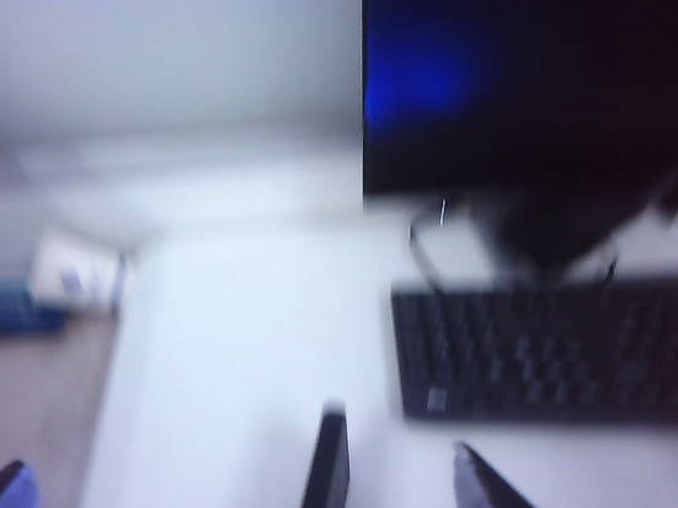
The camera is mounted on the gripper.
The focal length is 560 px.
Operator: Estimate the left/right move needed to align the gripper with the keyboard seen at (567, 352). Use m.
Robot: 0.221 m right, approximately.
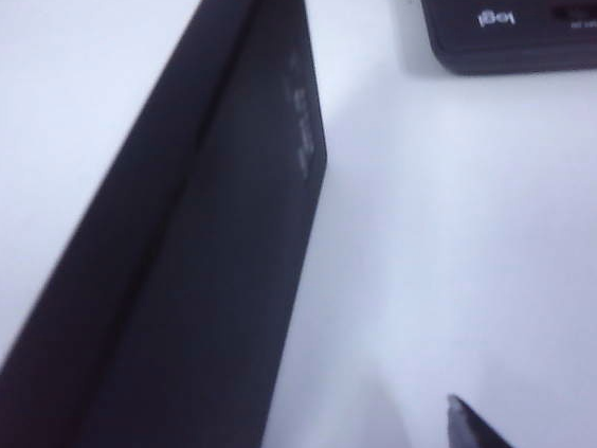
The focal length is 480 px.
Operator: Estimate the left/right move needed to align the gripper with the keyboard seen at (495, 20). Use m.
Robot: 0.078 m right, approximately.
